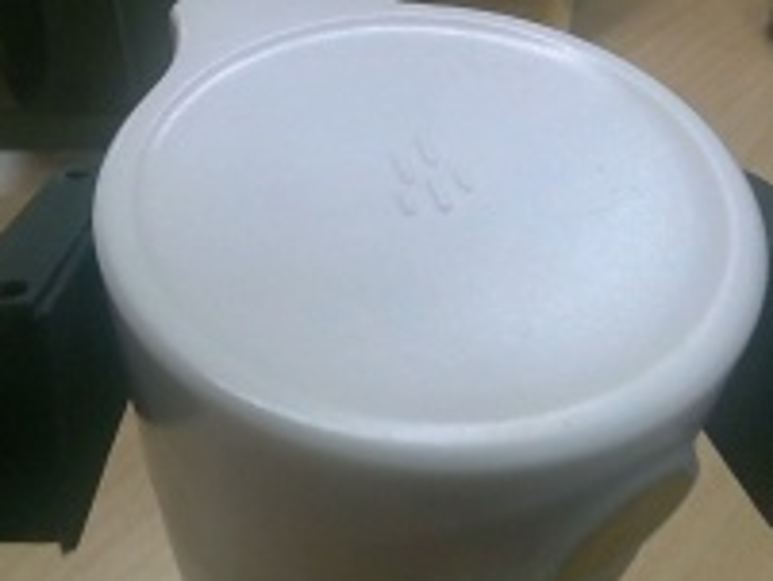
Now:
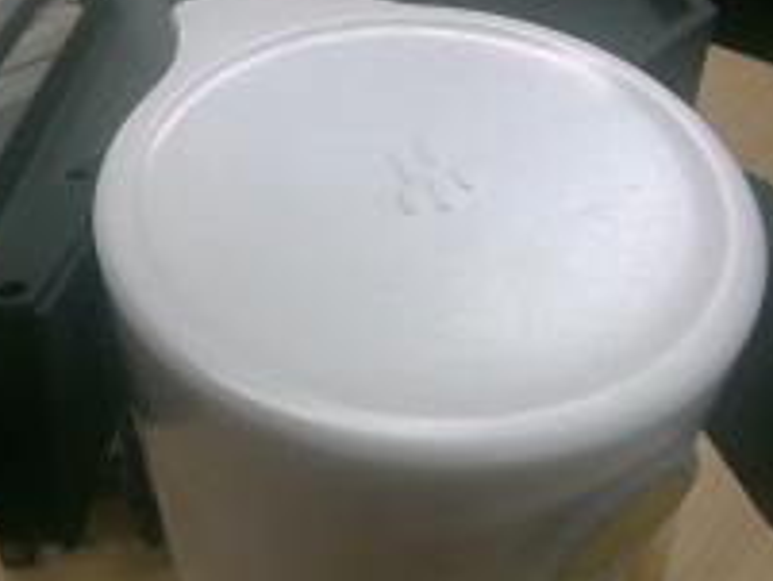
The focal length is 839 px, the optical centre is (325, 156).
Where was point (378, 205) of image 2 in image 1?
moved
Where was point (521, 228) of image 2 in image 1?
moved
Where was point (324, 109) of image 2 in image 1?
moved
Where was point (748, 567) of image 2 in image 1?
hidden
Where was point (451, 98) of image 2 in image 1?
moved
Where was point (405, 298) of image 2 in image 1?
moved
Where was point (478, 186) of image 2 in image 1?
moved
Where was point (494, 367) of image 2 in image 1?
moved
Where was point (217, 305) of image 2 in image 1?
moved
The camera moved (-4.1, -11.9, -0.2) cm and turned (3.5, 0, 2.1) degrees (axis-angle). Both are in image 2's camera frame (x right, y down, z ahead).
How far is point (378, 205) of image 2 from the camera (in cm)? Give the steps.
Match in image 1: it moved, so can't triangulate
Depth by eye ≈ 7.5 cm
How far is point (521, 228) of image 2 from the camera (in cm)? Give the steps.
Match in image 1: it moved, so can't triangulate
Depth by eye ≈ 7.3 cm
